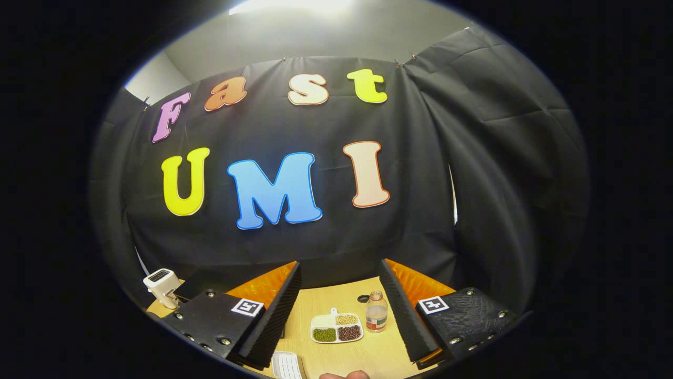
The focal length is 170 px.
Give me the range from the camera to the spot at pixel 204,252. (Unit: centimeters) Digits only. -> 50.7
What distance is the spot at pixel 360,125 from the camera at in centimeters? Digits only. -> 64.0
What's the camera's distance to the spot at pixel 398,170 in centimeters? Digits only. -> 65.9
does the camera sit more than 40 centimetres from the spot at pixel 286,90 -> Yes.
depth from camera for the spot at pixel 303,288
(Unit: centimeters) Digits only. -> 60.5
